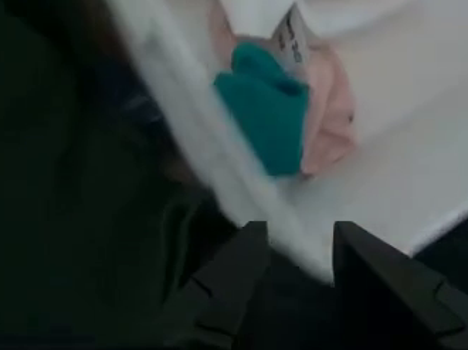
[request] What depth would a depth sensor at the camera report for the teal sock @ (268, 116)?
[reply] Approximately 32.3 cm.
[request] How far do the fingertips need to slide left or right to match up with the teal sock @ (268, 116)?
[reply] 0.3 cm to the left.
